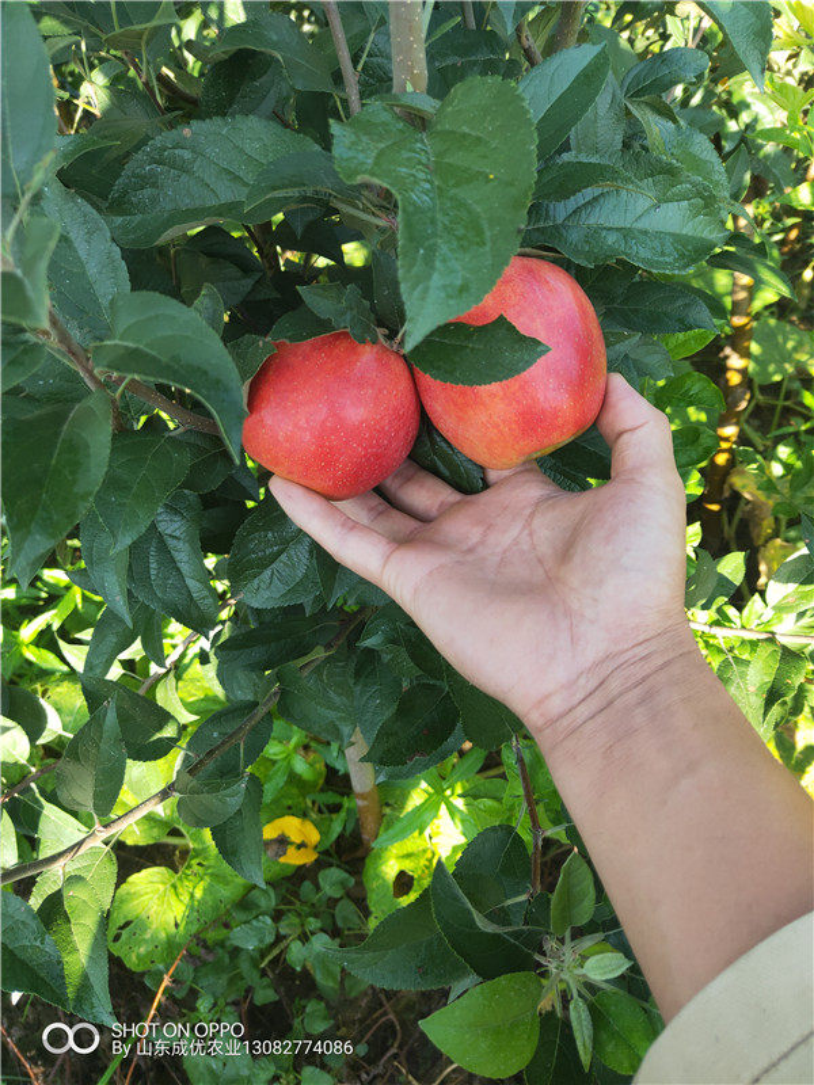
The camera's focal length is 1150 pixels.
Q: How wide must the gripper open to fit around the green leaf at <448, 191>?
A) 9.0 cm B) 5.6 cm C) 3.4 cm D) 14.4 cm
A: B) 5.6 cm
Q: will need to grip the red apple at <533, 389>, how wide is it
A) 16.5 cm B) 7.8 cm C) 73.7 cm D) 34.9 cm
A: B) 7.8 cm
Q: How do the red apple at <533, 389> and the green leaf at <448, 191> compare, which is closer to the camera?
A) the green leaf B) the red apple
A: A) the green leaf
